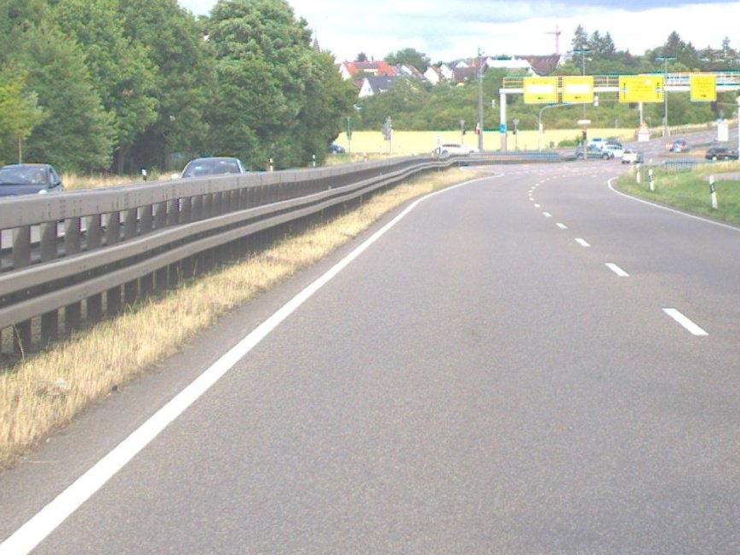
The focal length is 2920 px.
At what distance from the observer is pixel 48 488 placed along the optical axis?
13.2 metres

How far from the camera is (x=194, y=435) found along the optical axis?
50.8 ft

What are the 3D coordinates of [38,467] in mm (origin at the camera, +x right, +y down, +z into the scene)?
(-1570, 897, 13934)

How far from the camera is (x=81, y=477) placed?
13494 mm

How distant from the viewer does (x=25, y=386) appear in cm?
1732

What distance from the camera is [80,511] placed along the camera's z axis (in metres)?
12.3

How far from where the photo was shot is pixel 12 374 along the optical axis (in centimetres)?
1845

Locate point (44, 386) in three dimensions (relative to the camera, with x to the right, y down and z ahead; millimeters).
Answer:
(-1906, 630, 17215)

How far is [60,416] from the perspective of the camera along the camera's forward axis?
1591 centimetres

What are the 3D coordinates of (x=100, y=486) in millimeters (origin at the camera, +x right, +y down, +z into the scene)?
(-1201, 926, 13087)

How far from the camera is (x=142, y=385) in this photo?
18191 millimetres

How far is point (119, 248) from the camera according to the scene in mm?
24568
